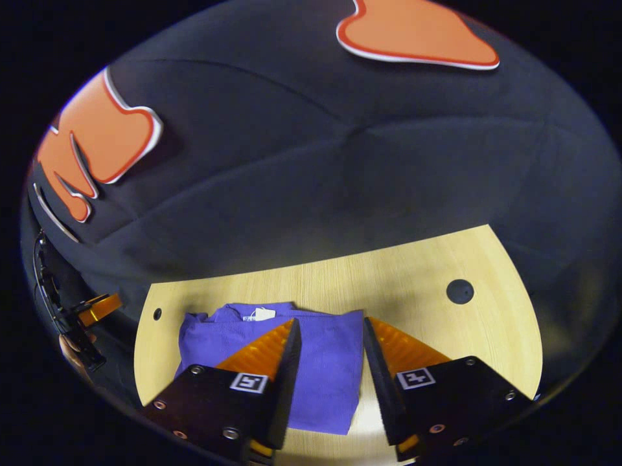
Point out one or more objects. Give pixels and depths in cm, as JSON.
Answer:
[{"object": "garment", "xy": [329, 369], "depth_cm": 27.5}, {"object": "table", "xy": [413, 272], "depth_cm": 36.0}]

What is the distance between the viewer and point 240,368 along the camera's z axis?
80 mm

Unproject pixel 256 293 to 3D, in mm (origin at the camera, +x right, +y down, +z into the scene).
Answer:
(-128, 159, 458)

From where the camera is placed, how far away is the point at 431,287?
325mm

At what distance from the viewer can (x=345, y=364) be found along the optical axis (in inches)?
10.76

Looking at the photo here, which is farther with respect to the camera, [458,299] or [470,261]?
[470,261]

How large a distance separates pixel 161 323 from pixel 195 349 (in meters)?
0.250

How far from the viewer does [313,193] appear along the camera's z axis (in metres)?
0.250

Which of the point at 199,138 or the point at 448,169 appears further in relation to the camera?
the point at 448,169

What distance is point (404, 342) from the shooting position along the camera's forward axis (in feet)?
0.316

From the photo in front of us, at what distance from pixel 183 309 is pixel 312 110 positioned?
632 mm

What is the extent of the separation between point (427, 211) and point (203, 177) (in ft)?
1.064

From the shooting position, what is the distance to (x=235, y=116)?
0.480 feet

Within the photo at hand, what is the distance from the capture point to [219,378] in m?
0.064

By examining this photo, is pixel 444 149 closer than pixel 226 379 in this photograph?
No

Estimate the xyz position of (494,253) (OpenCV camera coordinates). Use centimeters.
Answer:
(37.9, 4.4, 30.6)

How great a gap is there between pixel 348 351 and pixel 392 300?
0.423 ft

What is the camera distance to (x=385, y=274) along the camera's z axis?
380mm
